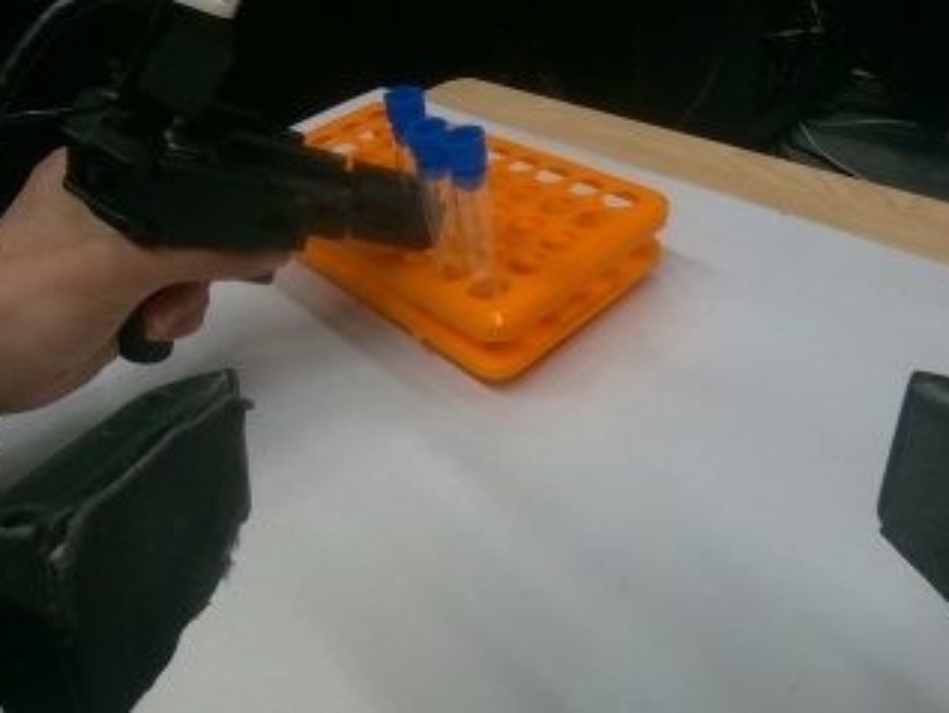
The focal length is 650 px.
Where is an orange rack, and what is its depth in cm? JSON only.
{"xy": [579, 220], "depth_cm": 31.4}
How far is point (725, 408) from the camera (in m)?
0.274
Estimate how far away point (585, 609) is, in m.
0.218
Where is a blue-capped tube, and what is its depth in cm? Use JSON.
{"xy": [468, 142], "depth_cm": 22.9}
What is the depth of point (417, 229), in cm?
28.0
